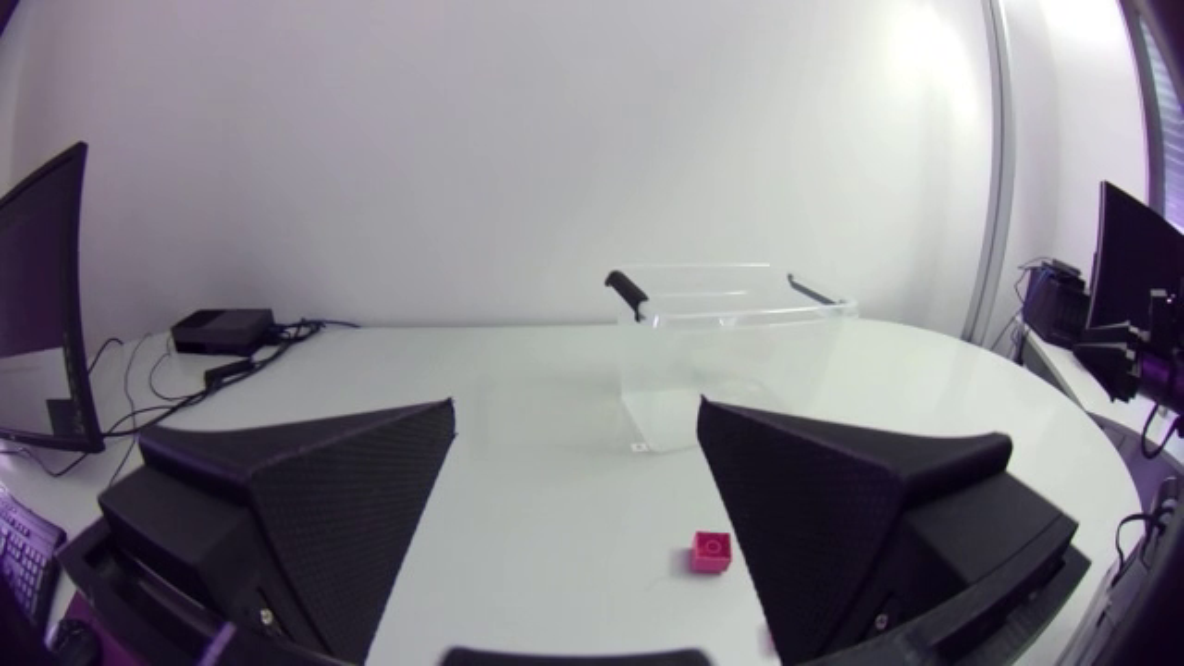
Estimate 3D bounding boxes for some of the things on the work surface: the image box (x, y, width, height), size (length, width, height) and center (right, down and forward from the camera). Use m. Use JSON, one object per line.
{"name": "red toy brick", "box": [690, 531, 41, 43], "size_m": [0.036, 0.031, 0.025], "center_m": [0.102, 0.194, 0.320]}

